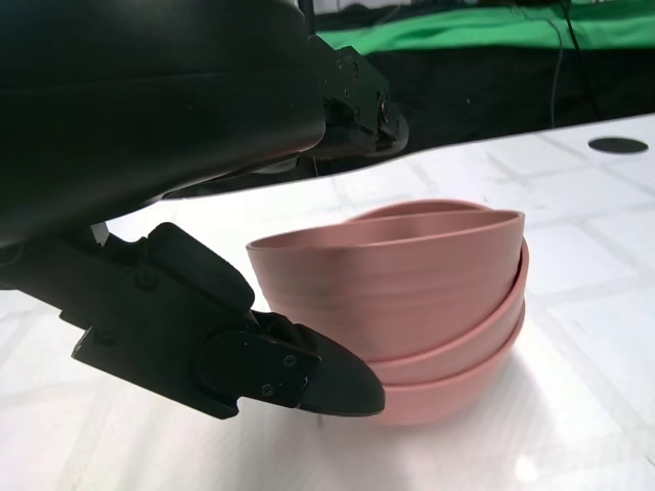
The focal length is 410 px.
- Tell me the distance from the camera to the top bowl at column 389, row 281. Tell me briefly.
- Approximately 5.3 inches.
- What is the distance between pixel column 177, row 82 and the top bowl at column 389, row 281, measured point to point? Tell me briefly.
- About 3.6 inches.
- Pixel column 138, row 311 vs pixel column 521, row 82: is the first one farther from the camera?
- No
- What's the z-distance of pixel column 177, row 82 from the camera? Tell me briefly.
- Roughly 2.5 inches.
- what's the real distance pixel column 546, row 153 to pixel column 138, row 311
Tell me briefly.
- About 20.4 inches, straight-line.
